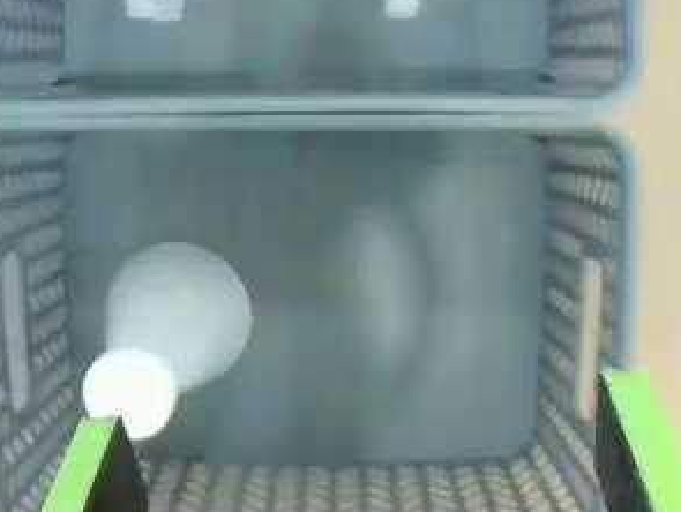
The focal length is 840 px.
### Please tell me whether point <515, 490> or point <619, 291> is farther from the camera.
[A] point <515, 490> [B] point <619, 291>
[A]

### How far off is point <356, 54> from whoever took this picture?
[A] 18.1 inches [B] 11.3 inches
[A]

### What's the z-distance of point <298, 26> from the camera?
[A] 6.5 inches [B] 10.8 inches [C] 17.9 inches [D] 29.8 inches
[C]

### What's the distance to point <197, 390> from the camera position?
[A] 11.2 inches [B] 33.9 inches [C] 6.5 inches [D] 19.5 inches
[D]

### Looking at this photo, what's the depth of point <552, 206>?
[A] 44.6 inches [B] 69.8 inches [C] 28.5 inches [D] 18.3 inches
[D]

